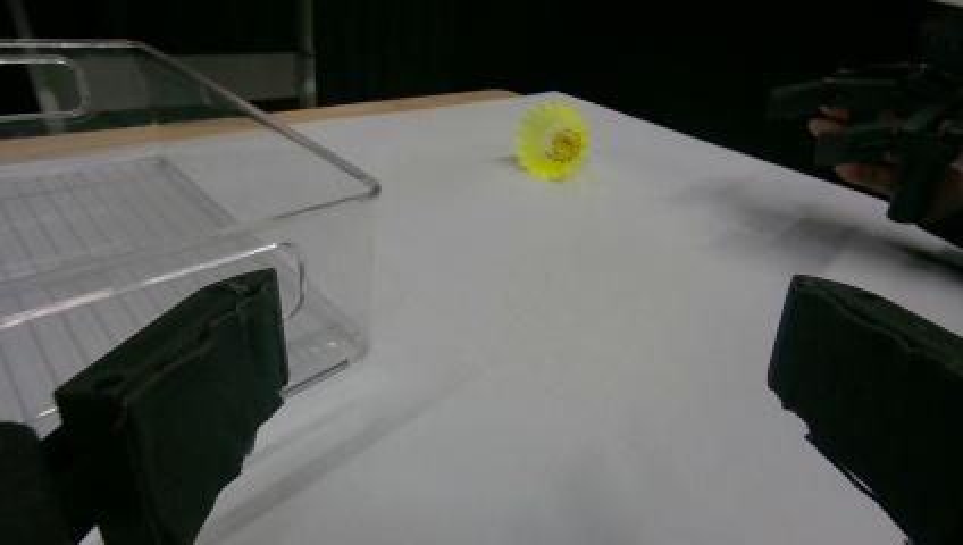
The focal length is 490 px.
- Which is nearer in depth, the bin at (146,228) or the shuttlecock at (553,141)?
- the bin
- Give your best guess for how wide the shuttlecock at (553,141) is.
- 63 millimeters
